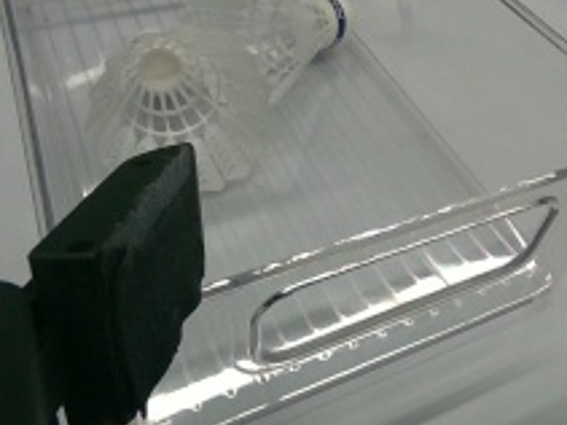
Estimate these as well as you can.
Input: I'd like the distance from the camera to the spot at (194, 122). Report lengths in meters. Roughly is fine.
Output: 0.25 meters.
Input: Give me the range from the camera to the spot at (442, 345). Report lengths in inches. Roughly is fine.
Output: 8 inches.
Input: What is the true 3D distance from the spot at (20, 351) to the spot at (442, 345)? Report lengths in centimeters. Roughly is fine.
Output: 15 centimeters.
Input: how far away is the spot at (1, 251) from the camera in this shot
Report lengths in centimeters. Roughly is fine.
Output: 21 centimeters.
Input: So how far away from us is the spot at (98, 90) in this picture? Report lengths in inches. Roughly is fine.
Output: 10 inches.
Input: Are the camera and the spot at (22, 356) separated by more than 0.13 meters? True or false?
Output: False.
